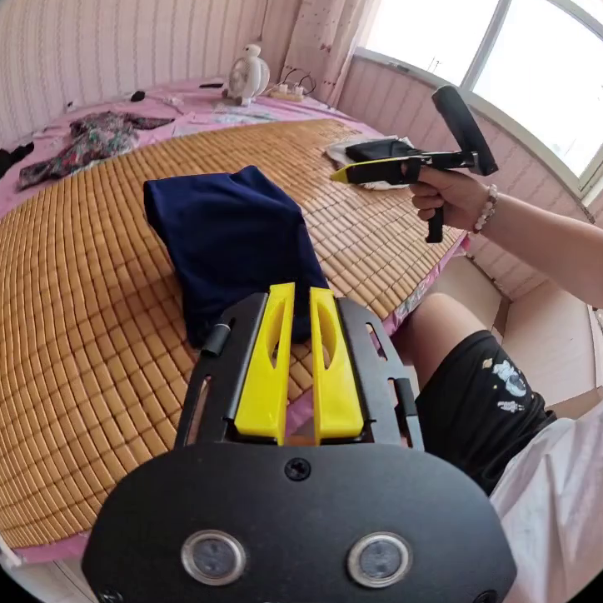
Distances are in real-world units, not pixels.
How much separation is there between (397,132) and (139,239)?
5.276 ft

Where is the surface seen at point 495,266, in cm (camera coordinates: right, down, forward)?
(135.1, -22.5, 128.8)

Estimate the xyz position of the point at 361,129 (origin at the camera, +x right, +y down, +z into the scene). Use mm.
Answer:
(269, -779, 870)

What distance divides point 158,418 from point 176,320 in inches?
5.08

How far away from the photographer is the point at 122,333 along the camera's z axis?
26.3cm

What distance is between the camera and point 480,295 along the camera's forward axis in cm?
127.6

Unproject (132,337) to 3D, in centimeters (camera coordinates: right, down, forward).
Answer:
(-22.4, 5.1, 26.5)

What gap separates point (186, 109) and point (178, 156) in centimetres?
46.6

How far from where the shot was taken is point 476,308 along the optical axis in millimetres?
1210

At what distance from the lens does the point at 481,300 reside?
1.256 metres

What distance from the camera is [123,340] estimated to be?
0.851 feet

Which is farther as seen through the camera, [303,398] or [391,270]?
[391,270]

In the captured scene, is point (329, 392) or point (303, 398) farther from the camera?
point (303, 398)

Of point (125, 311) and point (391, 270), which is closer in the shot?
point (125, 311)

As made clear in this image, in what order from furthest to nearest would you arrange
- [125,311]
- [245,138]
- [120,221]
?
[245,138] > [120,221] > [125,311]

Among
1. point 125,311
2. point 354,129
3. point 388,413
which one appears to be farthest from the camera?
point 354,129

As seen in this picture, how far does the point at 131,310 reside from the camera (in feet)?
0.924

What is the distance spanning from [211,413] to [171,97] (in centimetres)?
137.4

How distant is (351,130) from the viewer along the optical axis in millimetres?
831

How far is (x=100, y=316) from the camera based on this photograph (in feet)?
0.864

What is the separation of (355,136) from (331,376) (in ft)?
3.367

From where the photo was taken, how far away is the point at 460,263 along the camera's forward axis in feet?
4.542
